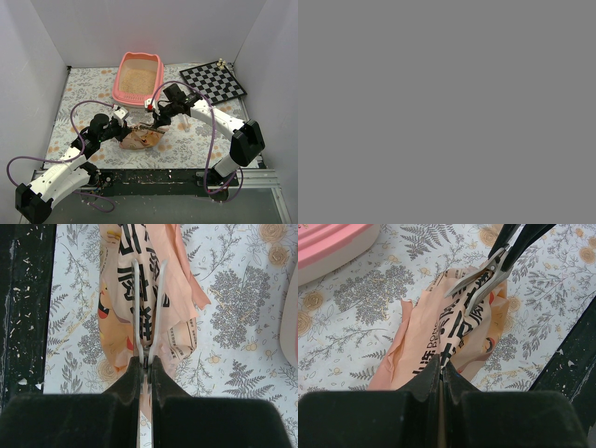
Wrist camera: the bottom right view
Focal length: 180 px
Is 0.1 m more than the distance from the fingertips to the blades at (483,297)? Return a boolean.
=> True
